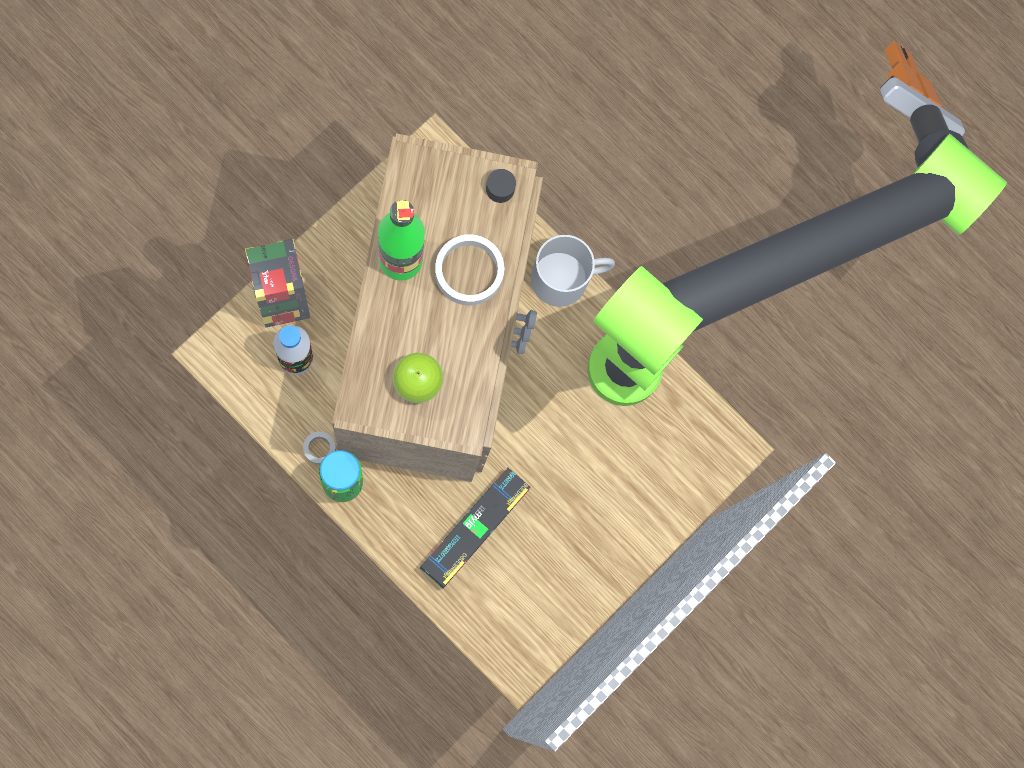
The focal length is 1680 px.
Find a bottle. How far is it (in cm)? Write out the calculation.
Location: (401, 242)
Endpoints: (378, 240), (423, 240)
Span in the image = 423 − 378 = 45 px
Physical span ≈ 5.7 cm
Distance from the camera = focal length × physical span / span in the image = 1680 × 5.7 / 45 = 212.8 cm
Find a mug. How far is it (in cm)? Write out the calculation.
Location: (565, 270)
Endpoints: (536, 294), (587, 246)
Span in the image = √((587 − 536)² + (294 − 246)²) = 70 px
Physical span ≈ 10.5 cm
Distance from the camera = focal length × physical span / span in the image = 1680 × 10.5 / 70 = 252.0 cm
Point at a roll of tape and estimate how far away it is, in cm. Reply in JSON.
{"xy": [311, 440], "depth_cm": 250.8}
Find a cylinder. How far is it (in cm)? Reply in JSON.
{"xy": [500, 185], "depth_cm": 230.0}
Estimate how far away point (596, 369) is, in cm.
253.8
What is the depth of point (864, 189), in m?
3.467
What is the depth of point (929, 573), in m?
3.329
